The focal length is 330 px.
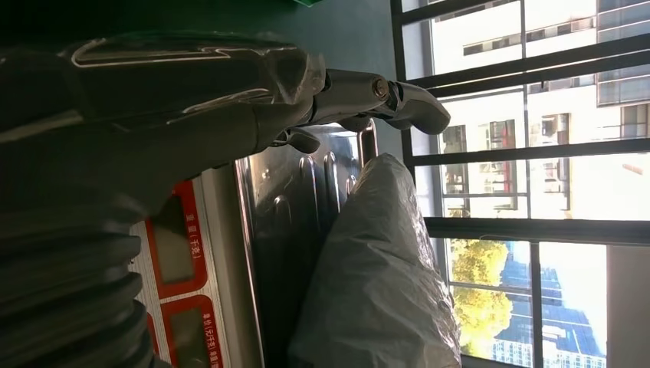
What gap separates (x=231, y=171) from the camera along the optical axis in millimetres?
199

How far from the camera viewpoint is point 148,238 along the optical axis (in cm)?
18.0
